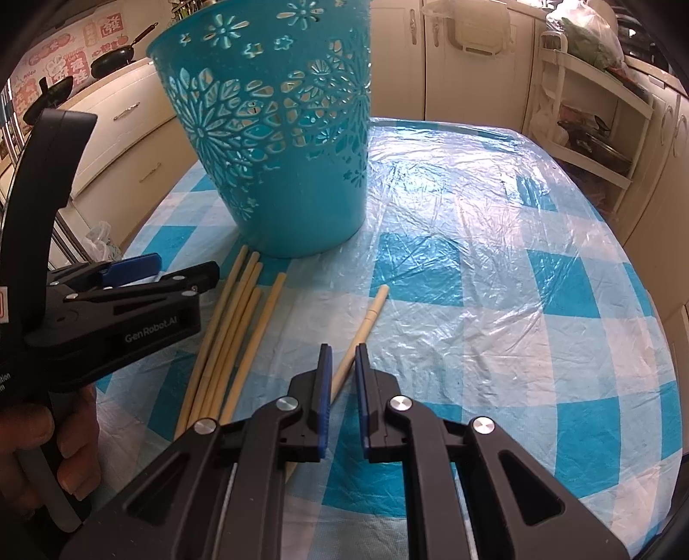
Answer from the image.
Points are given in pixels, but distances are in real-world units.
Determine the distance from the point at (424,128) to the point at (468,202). 6.5 in
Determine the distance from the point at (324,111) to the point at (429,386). 5.4 in
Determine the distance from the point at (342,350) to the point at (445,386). 2.2 in
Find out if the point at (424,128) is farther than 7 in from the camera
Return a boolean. true
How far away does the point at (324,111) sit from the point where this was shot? 4.1 in
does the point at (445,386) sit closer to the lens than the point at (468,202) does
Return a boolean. true
